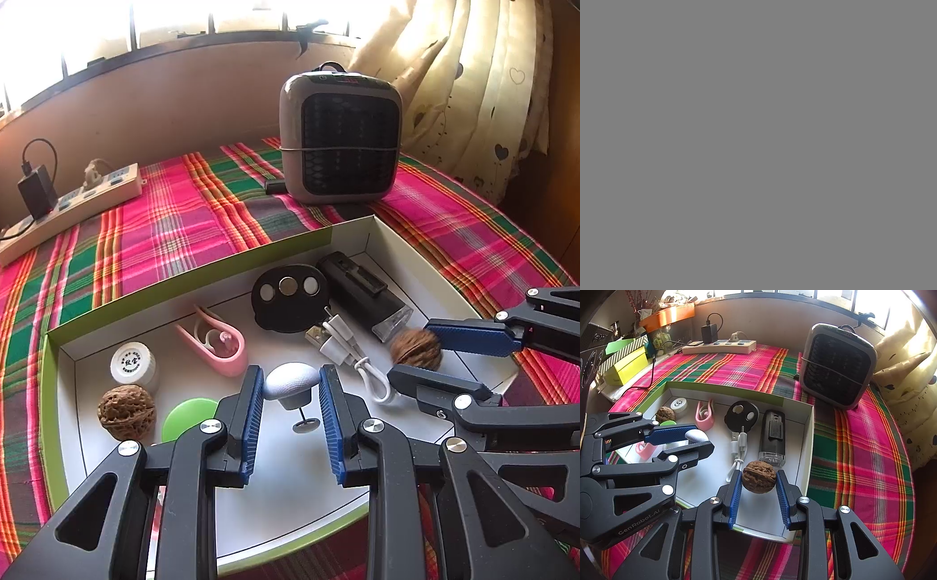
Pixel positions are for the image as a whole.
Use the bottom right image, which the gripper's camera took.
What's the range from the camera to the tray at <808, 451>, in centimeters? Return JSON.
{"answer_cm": 12.5}
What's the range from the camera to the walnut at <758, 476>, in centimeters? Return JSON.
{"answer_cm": 10.8}
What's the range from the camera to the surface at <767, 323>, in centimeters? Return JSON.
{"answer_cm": 37.7}
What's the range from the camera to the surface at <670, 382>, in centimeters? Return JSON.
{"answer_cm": 18.7}
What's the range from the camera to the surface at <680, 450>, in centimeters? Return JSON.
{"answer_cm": 9.7}
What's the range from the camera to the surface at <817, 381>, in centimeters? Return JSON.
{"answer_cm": 19.1}
